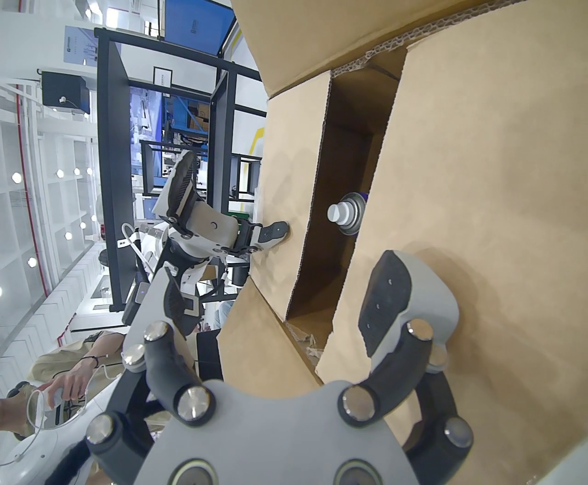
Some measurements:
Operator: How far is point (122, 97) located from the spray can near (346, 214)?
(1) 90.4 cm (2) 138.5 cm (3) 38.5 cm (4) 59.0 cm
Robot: (1)
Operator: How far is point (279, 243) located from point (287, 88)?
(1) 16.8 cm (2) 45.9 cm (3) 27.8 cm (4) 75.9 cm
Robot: (1)
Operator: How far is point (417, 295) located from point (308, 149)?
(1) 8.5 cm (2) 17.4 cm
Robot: (2)
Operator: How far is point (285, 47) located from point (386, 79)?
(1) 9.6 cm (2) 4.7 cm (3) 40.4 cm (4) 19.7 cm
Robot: (1)
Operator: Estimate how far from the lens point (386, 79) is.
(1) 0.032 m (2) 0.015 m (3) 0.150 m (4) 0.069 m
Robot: (3)
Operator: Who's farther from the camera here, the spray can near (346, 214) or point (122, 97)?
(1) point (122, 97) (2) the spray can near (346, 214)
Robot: (1)
